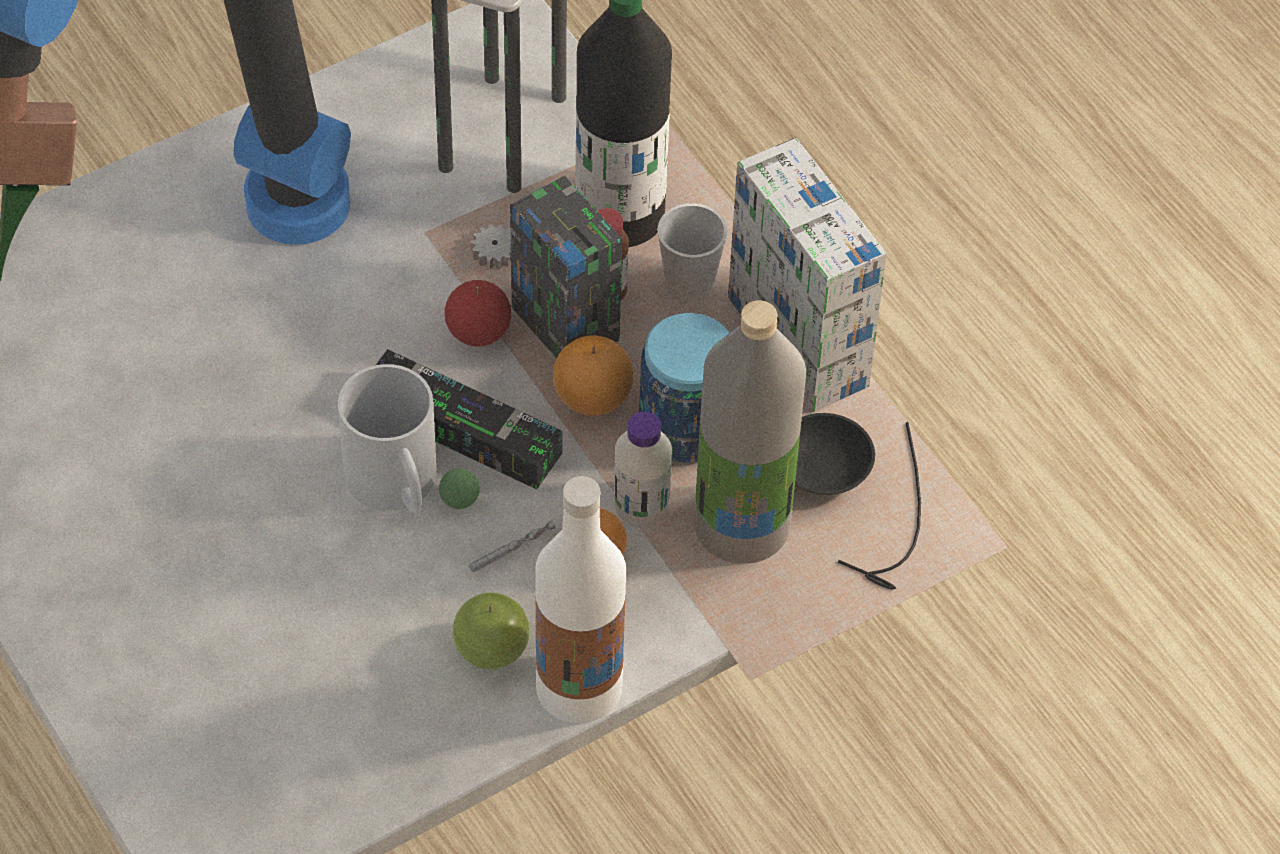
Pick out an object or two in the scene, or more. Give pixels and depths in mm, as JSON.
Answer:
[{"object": "ball", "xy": [459, 488], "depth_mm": 2987}]

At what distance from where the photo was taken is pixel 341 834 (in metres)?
2.81

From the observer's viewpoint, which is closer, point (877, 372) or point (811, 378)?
point (811, 378)

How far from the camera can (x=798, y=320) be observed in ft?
9.93

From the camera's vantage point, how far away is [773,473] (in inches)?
113.38

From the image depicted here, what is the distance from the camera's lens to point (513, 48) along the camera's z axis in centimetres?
306.8

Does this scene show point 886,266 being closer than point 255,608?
No

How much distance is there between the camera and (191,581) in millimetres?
2963

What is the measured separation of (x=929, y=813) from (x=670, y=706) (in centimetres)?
31.1

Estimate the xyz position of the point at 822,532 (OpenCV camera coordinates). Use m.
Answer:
(0.167, 0.096, 3.008)

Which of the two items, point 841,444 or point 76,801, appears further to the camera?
point 76,801

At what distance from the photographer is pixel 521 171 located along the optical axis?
3.22m

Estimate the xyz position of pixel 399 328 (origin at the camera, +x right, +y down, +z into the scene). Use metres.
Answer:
(-0.229, -0.094, 3.136)

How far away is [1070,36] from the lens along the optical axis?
426.5 cm

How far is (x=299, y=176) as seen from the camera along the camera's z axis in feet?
10.21

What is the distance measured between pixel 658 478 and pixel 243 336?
0.45 meters

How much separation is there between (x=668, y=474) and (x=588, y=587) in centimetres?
26.7

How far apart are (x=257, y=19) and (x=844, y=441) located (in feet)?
2.17
